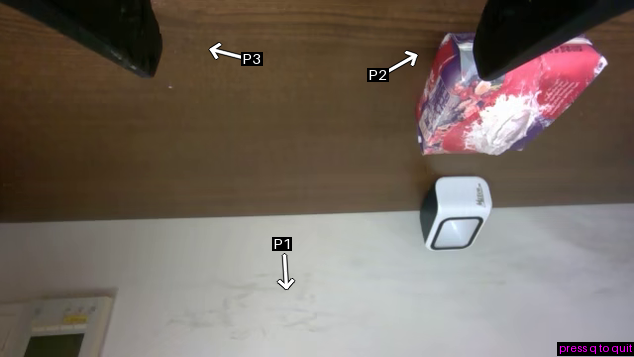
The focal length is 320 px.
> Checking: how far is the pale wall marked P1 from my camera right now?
0.565 metres
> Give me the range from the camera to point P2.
0.306 metres
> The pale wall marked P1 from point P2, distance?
0.429 metres
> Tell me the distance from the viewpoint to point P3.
0.287 metres
